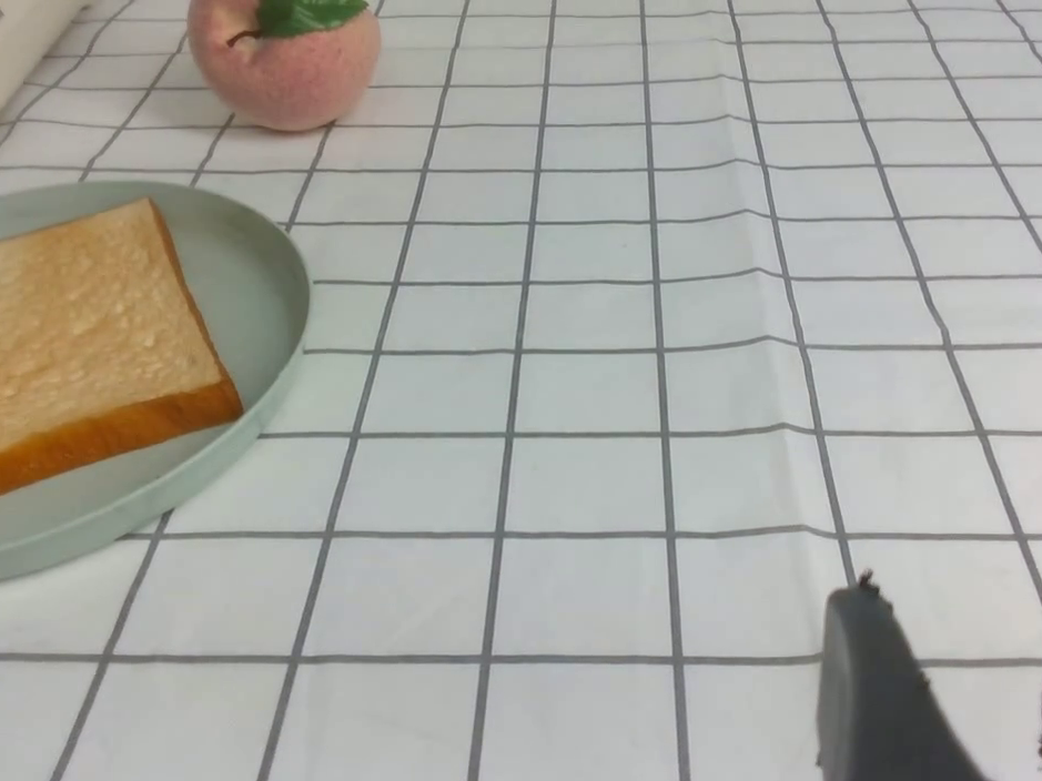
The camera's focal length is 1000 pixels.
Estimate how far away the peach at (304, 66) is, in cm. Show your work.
Physical span ≈ 7.6 cm
Edges: (198, 66), (375, 66)
Span in the image = 375 - 198 = 177 px
Depth = focal length · physical span / span in the image = 1000 · 7.6 / 177 = 42.9 cm
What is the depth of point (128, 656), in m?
0.256
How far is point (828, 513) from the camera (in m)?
0.284
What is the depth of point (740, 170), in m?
0.425
